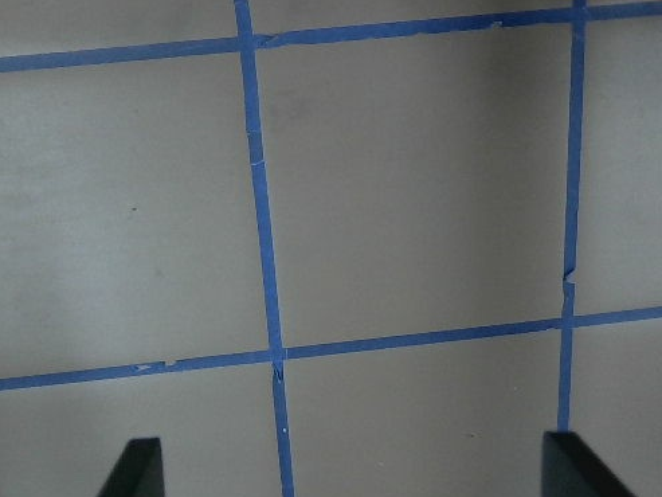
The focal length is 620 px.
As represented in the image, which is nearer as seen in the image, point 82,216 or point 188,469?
point 82,216

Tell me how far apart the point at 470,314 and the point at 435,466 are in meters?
0.143

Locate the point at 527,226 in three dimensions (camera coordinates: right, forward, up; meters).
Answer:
(0.151, 0.489, 0.017)

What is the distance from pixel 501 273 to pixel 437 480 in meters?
0.195

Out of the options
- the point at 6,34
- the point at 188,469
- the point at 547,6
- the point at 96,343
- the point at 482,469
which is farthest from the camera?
the point at 482,469

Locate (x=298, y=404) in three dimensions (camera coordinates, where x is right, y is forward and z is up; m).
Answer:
(-0.027, 0.514, -0.128)

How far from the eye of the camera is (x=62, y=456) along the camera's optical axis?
0.500 m

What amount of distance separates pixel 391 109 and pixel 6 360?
34.7cm

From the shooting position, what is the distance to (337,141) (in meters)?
0.450

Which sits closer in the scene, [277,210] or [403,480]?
[277,210]

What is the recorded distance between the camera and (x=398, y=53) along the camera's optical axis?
435 millimetres

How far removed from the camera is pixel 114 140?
0.430m

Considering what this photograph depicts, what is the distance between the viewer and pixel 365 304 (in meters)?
0.493

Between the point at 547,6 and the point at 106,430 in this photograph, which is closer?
the point at 547,6

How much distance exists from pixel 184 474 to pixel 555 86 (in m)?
0.423

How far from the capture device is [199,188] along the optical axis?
44.8cm

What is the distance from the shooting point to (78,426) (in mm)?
493

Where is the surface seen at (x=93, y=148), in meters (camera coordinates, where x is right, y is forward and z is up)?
(-0.167, 0.429, 0.070)

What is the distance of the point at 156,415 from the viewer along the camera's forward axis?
500mm

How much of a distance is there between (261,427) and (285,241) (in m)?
0.162

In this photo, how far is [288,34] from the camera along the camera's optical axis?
0.422 meters

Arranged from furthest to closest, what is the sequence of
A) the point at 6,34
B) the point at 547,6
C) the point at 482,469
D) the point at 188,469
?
1. the point at 482,469
2. the point at 188,469
3. the point at 547,6
4. the point at 6,34

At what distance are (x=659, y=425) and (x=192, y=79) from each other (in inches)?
19.29
